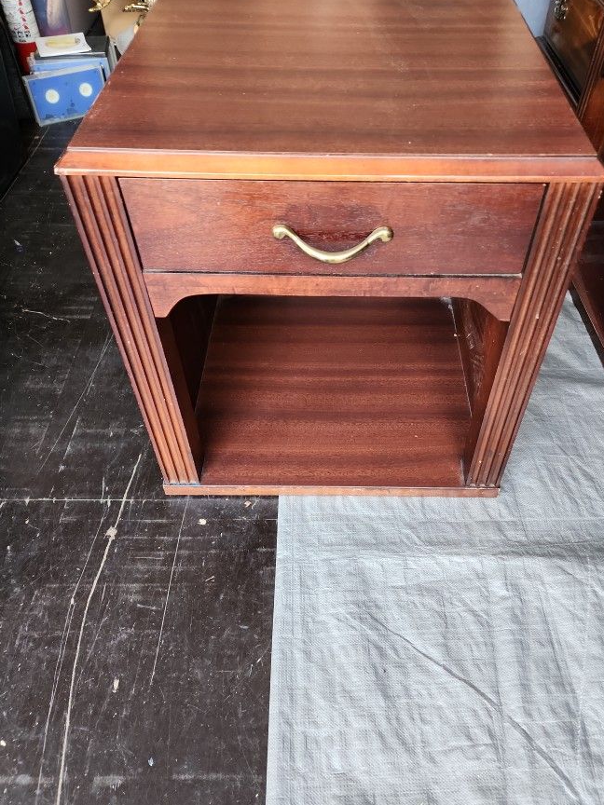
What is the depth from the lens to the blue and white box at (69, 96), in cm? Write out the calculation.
Edge pixels: (28, 97), (105, 81)
Actual span across the view ≈ 19.9 cm
Span in pixels = √((105 - 28)² + (97 - 81)²) = 79 px
Focal length ≈ 680 px
Depth = focal length · actual span / span in pixels = 680 · 19.9 / 79 = 171.3 cm
